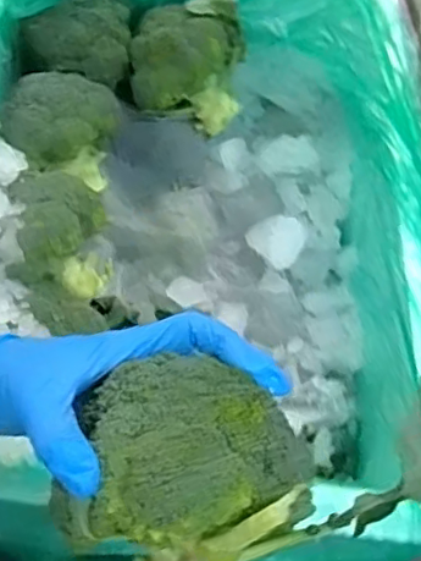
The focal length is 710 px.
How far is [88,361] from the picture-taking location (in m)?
0.337

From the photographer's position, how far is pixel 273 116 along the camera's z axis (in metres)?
0.781

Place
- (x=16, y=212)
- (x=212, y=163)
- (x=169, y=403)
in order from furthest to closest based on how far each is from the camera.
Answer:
(x=212, y=163)
(x=16, y=212)
(x=169, y=403)

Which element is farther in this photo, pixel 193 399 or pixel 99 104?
pixel 99 104

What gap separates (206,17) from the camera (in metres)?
0.666

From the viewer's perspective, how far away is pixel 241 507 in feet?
0.935

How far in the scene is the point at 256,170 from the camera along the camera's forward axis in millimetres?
740

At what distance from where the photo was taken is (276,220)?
26.68 inches

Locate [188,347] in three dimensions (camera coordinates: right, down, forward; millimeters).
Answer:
(-11, 32, 347)

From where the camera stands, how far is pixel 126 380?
318mm

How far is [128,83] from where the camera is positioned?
2.342ft

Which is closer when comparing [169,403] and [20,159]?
[169,403]

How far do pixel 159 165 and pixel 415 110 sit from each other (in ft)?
0.890

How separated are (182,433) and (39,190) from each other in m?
0.352

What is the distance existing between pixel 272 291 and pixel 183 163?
176 mm

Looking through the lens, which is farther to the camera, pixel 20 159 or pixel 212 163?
pixel 212 163

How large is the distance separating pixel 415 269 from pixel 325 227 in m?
0.148

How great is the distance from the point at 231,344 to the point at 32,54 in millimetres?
446

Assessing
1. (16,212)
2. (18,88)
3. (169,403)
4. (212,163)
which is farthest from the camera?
(212,163)

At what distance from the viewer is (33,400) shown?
0.310m

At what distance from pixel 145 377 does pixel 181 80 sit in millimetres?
429

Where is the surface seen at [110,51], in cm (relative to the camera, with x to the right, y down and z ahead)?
(-9.8, -22.3, 68.2)

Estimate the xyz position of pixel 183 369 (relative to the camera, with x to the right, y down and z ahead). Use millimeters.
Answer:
(-12, 40, 320)
